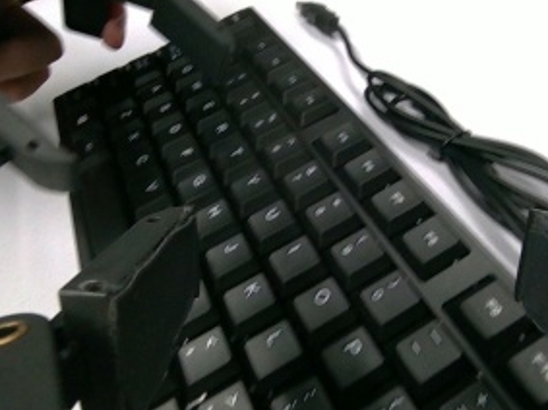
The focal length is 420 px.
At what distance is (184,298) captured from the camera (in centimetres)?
9.1

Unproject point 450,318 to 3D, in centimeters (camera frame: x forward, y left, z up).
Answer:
(11.9, -5.2, -3.3)

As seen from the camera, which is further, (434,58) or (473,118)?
(434,58)

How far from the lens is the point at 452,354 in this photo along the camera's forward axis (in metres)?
0.111

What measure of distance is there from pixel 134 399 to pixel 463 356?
3.32 inches

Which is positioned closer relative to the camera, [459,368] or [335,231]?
[459,368]

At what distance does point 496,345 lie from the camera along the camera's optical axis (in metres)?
0.110

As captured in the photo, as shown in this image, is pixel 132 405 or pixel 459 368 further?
pixel 459 368

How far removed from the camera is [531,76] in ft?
0.637

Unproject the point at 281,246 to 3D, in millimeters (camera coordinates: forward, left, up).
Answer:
(150, -3, -15)

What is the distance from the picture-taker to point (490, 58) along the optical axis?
0.208m

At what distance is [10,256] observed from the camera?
0.203 meters

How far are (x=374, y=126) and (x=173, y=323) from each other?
0.476 ft

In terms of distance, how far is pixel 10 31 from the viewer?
0.641 feet

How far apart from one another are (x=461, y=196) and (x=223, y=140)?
0.103 meters

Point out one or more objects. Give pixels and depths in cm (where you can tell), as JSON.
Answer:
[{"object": "loose cable", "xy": [457, 147]}, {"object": "free plug", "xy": [316, 12], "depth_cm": 25.5}, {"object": "keyboard", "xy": [293, 256], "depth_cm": 14.3}]

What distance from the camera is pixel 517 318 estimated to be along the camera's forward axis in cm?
11.0

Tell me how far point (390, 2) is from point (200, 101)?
0.145 m
